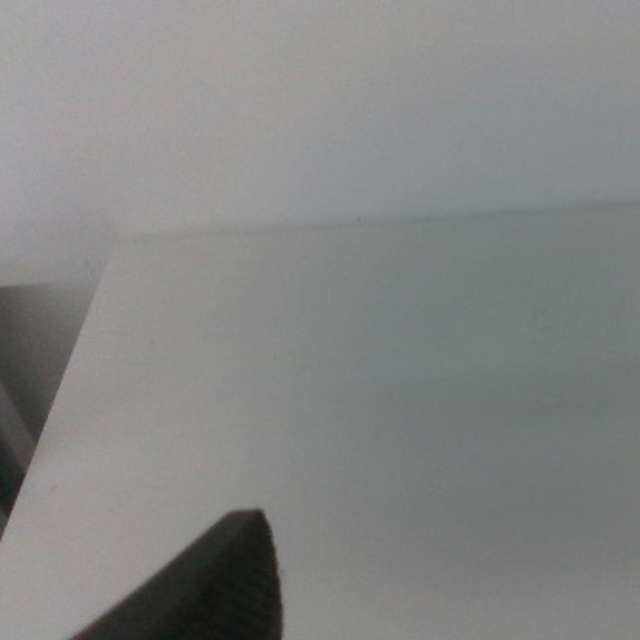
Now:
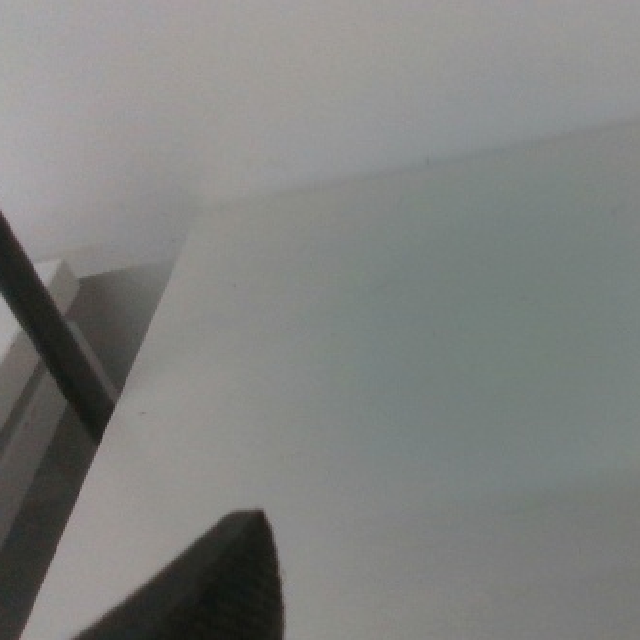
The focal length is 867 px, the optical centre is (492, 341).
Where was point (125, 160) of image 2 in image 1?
[43, 182]
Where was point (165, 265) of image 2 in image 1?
[80, 286]
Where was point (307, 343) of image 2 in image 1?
[227, 427]
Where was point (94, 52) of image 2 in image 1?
[21, 78]
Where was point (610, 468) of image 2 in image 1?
[508, 614]
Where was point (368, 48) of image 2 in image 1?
[310, 110]
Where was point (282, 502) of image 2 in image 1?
hidden
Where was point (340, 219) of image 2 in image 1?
[265, 273]
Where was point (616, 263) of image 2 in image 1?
[530, 376]
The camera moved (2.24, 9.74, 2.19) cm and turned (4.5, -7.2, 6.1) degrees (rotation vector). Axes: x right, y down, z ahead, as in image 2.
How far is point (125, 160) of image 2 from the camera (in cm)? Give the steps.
Match in image 1: (43, 182)
Lens distortion: small
With the camera's turn undone = (43, 182) rotated by (-4.5, 7.2, -6.1) degrees = (167, 298)
Parallax in y = 298 − 160 = 138 px
Pixels from centre = 298 − 341 = -43 px
Depth = (focal length × move down − pixels from centre × move ahead) ÷ parallax = (867 × 9.74 − (-43) × 2.19) ÷ 138 = (8444.58 − (-94.17)) ÷ 138 = 8538.75 ÷ 138 = 61.9 cm
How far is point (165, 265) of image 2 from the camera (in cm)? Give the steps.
Match in image 1: (80, 286)
Lens distortion: small
With the camera's turn undone = (80, 286) rotated by (-4.5, 7.2, -6.1) degrees = (207, 391)
Parallax in y = 391 − 265 = 126 px
Pixels from centre = 391 − 341 = 50 px
Depth = (focal length × move down − pixels from centre × move ahead) ÷ parallax = (867 × 9.74 − 50 × 2.19) ÷ 126 = (8444.58 − 109.5) ÷ 126 = 8335.08 ÷ 126 = 66.2 cm
